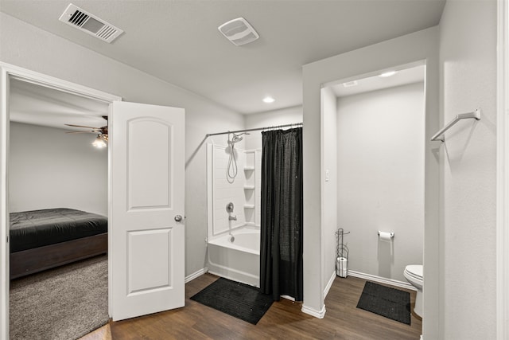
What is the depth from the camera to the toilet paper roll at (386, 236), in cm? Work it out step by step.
Opposite edges: (377, 234), (394, 236)
Real span across the view ≈ 22.2 cm
Apparent span = √((394 - 377)² + (236 - 234)²) = 17 px
Focal length ≈ 220 px
Depth = focal length · real span / apparent span = 220 · 22.2 / 17 = 287.3 cm
